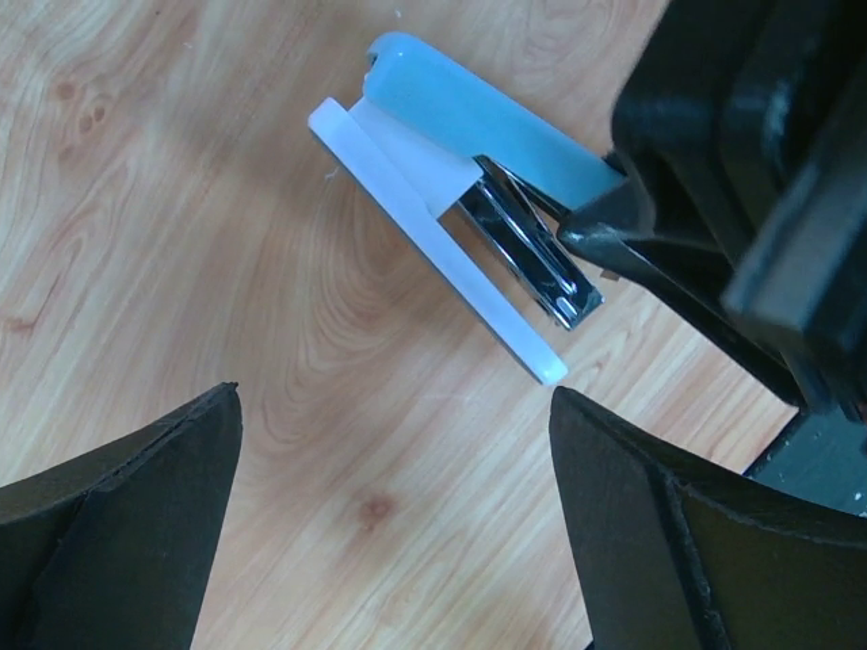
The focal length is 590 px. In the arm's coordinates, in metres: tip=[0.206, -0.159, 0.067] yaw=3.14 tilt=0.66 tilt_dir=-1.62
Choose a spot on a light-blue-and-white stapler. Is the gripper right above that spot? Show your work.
Light-blue-and-white stapler: at (442, 148)
Going straight down, the gripper lands at: (388, 341)
Error right in the image ≈ 0.013 m
Error up in the image ≈ 0.063 m
Image right, in the arm's axes = (cos(yaw), sin(yaw)) = (cos(3.14), sin(3.14)) = (-1.000, 0.002)
Image up, in the arm's axes = (-sin(yaw), cos(yaw)) = (-0.002, -1.000)
Move = error right * image right + error up * image up = 0.013 * (-1.000, 0.002) + 0.063 * (-0.002, -1.000) = (-0.013, -0.063) m
Goal = tip + move = (0.206, -0.159) + (-0.013, -0.063) = (0.193, -0.222) m
Distance to move = sqrt((-0.013)^2 + (-0.063)^2) = 0.064 m
Lined up (within 0.02 m)? 0.064 >= 0.02, so no
